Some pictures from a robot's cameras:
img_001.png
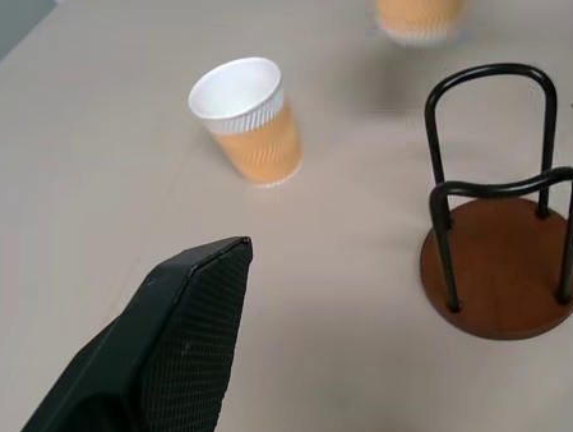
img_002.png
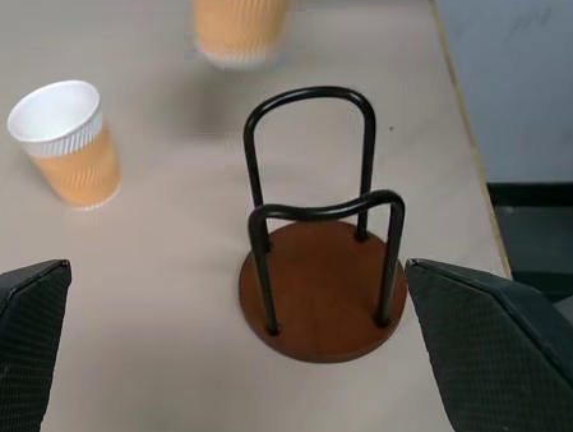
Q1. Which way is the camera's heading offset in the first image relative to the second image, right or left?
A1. left

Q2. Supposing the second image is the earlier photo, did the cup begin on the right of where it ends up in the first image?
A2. no

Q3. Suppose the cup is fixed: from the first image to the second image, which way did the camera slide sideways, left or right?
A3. right

